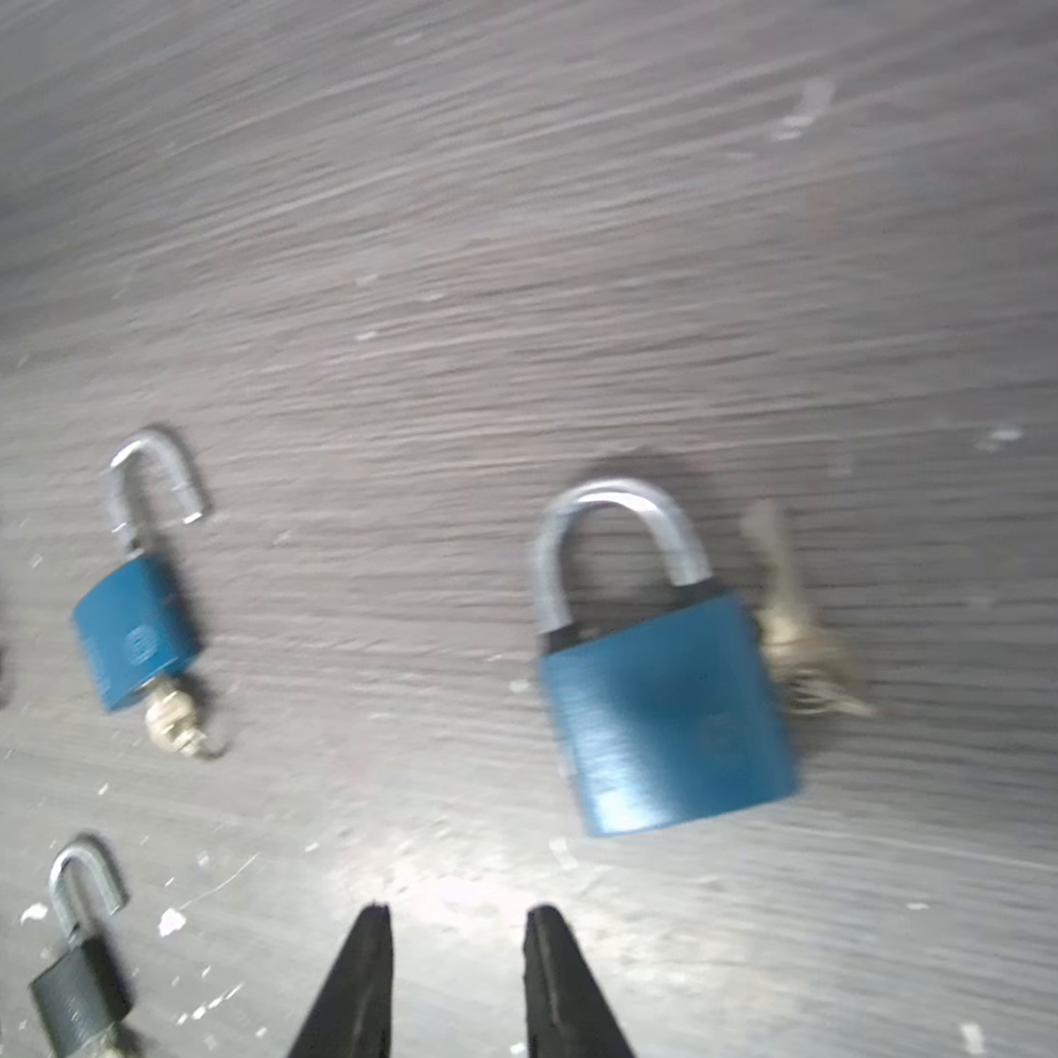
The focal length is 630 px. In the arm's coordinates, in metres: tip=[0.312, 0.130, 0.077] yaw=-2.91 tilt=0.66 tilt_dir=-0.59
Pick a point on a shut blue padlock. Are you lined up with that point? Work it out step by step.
Shut blue padlock: pixel (667, 717)
Spot straight below the gripper: (583, 796)
Error right in the picture ≈ 0.022 m
Error up in the picture ≈ 0.023 m
Picture right, in the arm's axes = (cos(yaw), sin(yaw)) = (cos(-2.91), sin(-2.91)) = (-0.973, -0.230)
Picture up, in the arm's axes = (-sin(yaw), cos(yaw)) = (0.230, -0.973)
Move = error right · picture right + error up · picture up = 0.022 · (-0.973, -0.230) + 0.023 · (0.230, -0.973) = (-0.016, -0.027) m
Target = tip + move = (0.312, 0.130) + (-0.016, -0.027) = (0.296, 0.103) m
Distance to move = √((-0.016)² + (-0.027)²) = 0.031 m
Lined up (within 0.02 m)? 0.031 ≥ 0.02, so no
